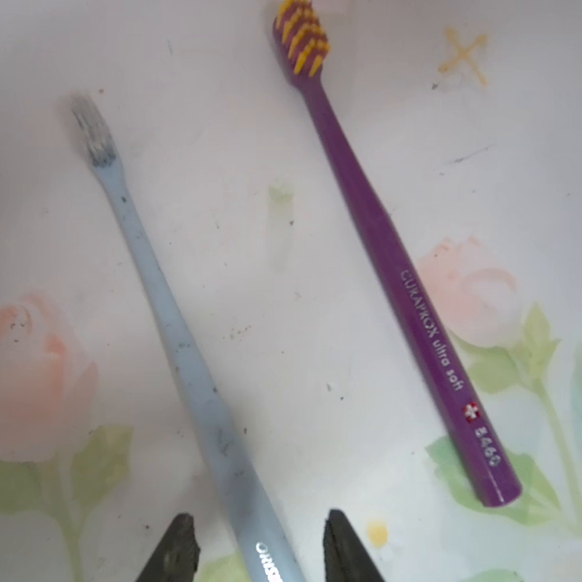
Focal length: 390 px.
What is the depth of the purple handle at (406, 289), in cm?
13.0
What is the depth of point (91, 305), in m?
0.133
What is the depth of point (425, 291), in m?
0.139
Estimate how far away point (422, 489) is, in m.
0.139
